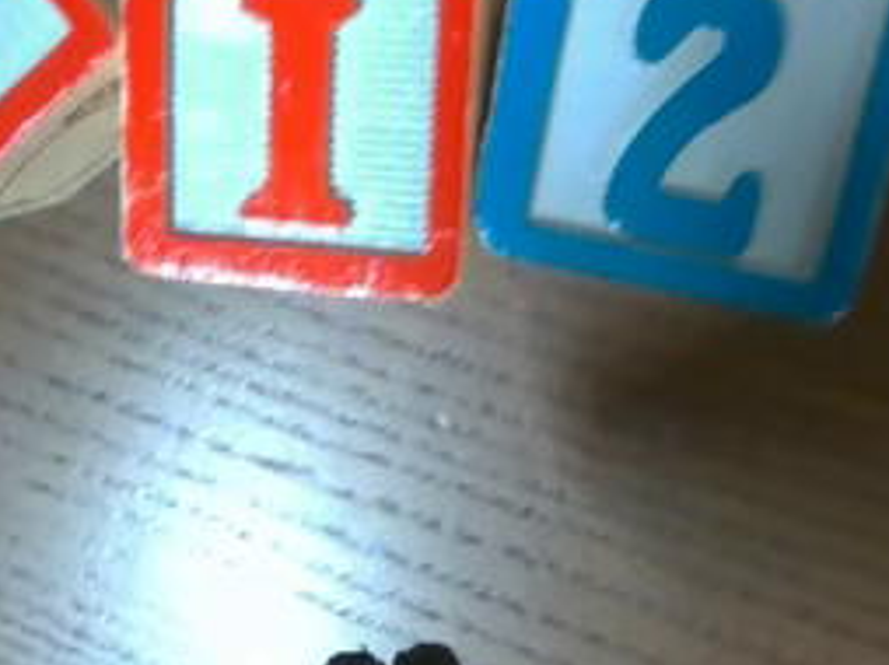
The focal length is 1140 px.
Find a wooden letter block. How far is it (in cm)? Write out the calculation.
Pixel: (309, 22)
Opposite edges: (130, 94), (473, 112)
Size in the image = √((473 − 130)² + (112 − 94)²) = 343 px
True size ≈ 2.9 cm
Distance from the camera = focal length × true size / size in the image = 1140 × 2.9 / 343 = 9.6 cm
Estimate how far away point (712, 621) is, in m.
0.125
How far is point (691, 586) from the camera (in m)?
0.125
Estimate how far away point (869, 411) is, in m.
0.116
